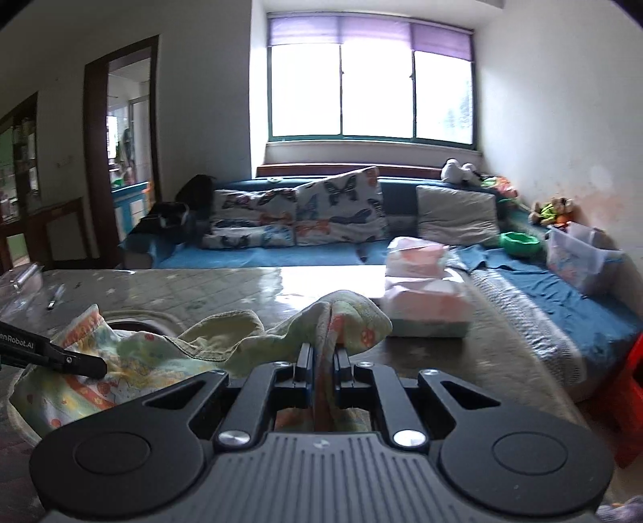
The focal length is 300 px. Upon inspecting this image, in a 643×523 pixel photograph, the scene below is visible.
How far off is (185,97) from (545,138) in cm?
261.5

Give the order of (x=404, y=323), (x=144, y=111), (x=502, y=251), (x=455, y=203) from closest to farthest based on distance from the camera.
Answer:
(x=404, y=323) → (x=502, y=251) → (x=455, y=203) → (x=144, y=111)

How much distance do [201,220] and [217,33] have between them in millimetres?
1461

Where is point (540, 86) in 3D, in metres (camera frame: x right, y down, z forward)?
(1.535, -1.356, 1.331)

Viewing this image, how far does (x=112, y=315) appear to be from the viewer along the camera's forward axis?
438mm

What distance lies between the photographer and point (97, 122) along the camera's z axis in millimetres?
1839

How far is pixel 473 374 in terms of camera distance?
12.27 inches

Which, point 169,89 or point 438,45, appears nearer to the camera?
point 169,89

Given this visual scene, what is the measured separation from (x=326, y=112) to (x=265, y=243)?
1.58 meters

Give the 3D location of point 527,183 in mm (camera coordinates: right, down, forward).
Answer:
(1553, -730, 1785)

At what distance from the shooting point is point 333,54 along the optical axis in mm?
2213

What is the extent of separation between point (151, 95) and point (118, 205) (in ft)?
4.77

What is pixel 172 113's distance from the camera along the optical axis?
5.922ft

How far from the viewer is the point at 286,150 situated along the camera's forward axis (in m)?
2.50

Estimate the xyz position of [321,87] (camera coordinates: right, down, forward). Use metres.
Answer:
(-0.011, -1.787, 2.373)

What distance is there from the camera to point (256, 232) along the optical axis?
1.77 meters

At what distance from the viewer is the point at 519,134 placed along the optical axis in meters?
1.77

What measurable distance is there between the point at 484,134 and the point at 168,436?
10.110 ft

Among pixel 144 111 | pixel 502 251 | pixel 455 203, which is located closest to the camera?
pixel 502 251

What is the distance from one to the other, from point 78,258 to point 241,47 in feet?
7.98

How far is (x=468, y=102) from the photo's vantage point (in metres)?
2.33

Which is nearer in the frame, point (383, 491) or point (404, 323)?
point (383, 491)
